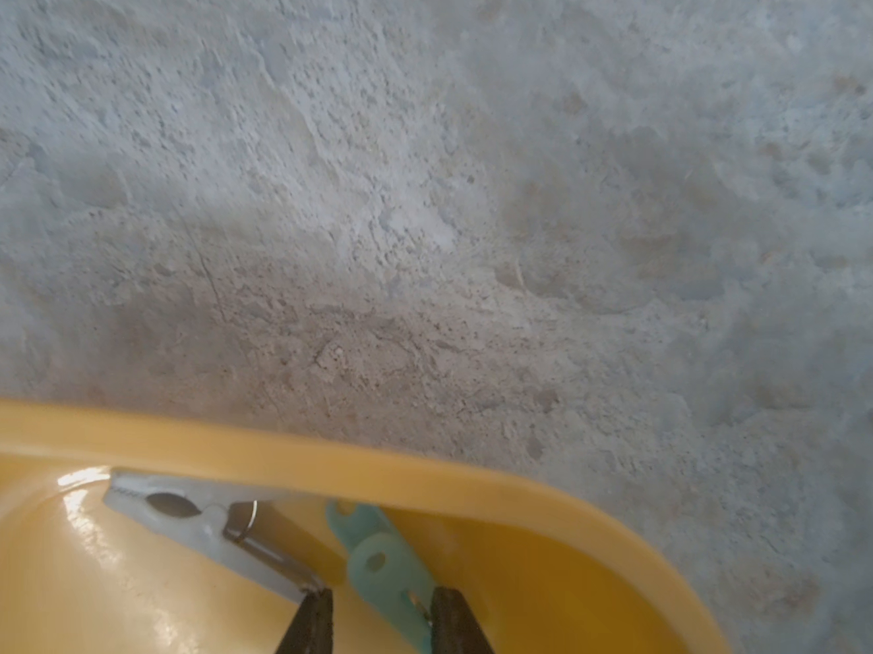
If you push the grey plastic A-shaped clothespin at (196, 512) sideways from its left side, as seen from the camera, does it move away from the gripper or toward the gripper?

toward the gripper

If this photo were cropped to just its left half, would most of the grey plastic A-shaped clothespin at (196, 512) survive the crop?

yes

